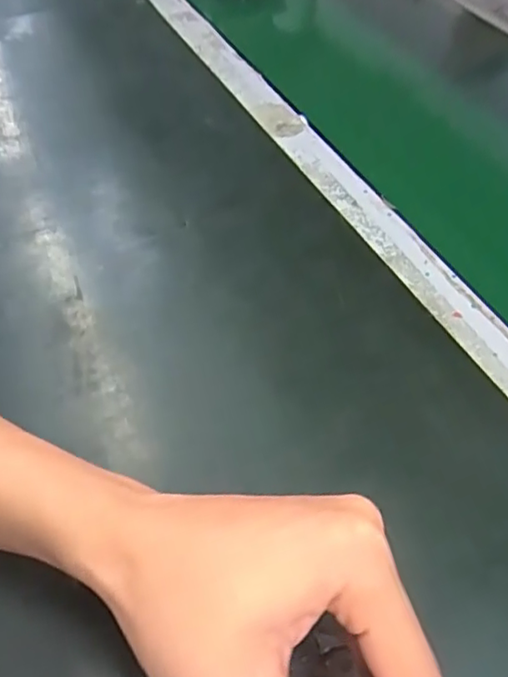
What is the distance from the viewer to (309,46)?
817mm

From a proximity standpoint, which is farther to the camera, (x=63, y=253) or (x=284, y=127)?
(x=284, y=127)

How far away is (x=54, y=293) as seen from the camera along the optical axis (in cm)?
36.9

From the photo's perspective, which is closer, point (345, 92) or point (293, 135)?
point (293, 135)

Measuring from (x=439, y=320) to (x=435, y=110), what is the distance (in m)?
0.699

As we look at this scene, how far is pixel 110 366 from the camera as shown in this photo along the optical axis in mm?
344

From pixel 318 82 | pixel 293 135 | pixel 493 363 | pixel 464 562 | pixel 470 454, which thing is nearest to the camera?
pixel 464 562

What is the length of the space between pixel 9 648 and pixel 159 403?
132 millimetres

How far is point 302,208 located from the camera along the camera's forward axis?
431mm

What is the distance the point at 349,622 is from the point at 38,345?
24.6cm

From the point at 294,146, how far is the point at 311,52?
432mm

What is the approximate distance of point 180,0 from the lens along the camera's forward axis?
0.650 metres

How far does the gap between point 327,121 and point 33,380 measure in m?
0.766

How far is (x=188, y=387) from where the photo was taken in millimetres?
338

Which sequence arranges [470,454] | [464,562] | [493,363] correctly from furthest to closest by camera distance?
[493,363] → [470,454] → [464,562]

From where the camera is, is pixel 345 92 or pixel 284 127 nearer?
pixel 284 127

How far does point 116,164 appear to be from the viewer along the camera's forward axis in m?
0.458

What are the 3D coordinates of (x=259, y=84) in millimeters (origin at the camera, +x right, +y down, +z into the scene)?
(5, -239, 537)

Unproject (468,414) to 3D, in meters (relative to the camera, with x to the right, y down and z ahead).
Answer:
(0.120, 0.042, 0.334)

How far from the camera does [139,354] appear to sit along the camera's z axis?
1.153 feet

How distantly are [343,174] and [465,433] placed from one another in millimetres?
236

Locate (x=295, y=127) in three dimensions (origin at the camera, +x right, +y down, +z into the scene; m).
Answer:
(0.036, -0.185, 0.503)

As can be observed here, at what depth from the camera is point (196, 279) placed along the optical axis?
0.382 m
